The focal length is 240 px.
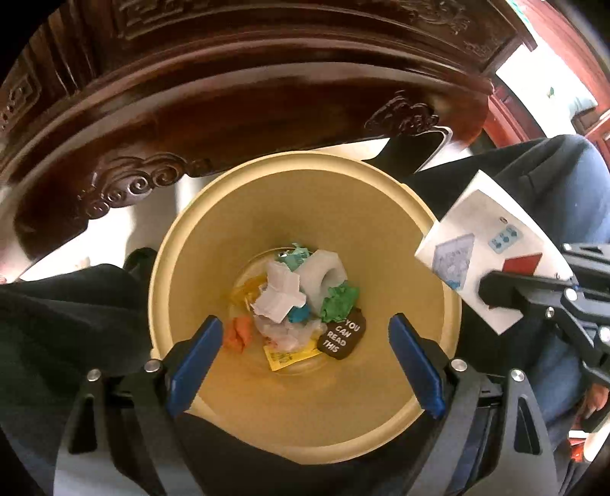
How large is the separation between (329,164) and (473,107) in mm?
272

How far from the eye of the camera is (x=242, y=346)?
0.344 meters

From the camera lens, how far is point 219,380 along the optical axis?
0.675ft

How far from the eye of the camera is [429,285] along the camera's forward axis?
0.232 metres

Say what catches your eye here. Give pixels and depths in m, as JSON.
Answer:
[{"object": "bin", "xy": [191, 244], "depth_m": 0.184}, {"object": "leaflet", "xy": [484, 260], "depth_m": 0.086}, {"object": "carved table apron", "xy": [229, 115], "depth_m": 0.149}, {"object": "orange wad", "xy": [238, 332], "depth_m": 0.354}, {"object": "yellow packet", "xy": [286, 357], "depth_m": 0.371}, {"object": "green wad", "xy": [337, 301], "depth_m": 0.379}]

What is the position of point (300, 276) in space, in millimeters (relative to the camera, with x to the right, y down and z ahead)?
(-8, 34, 380)

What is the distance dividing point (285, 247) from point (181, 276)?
0.806 ft

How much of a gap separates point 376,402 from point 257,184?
0.843ft

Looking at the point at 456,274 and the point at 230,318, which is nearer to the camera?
the point at 456,274

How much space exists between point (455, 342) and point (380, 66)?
10.69 inches

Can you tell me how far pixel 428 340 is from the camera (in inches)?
3.32

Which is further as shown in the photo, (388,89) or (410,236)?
(410,236)

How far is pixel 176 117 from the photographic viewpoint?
5.06 inches

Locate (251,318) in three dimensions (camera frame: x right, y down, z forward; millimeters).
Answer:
(-90, 105, 372)

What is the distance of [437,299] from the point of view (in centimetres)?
21.6

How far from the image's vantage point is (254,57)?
4.58 inches

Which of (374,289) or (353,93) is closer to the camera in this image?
(353,93)

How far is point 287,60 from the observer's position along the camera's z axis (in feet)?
0.420
